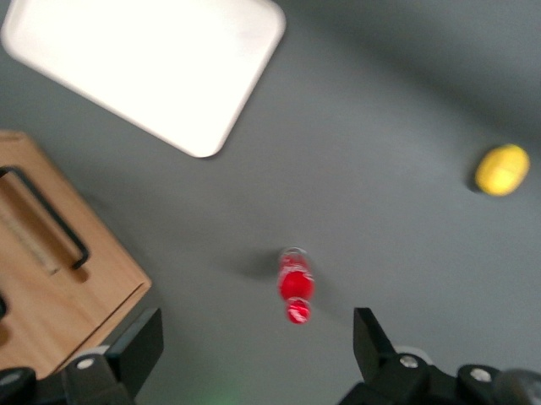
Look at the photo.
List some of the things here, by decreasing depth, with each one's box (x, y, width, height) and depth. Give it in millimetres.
- white tray: [1, 0, 284, 157]; 532 mm
- yellow lemon: [475, 144, 55, 52]; 513 mm
- red soda bottle: [278, 247, 36, 77]; 465 mm
- wooden drawer box: [0, 131, 150, 247]; 438 mm

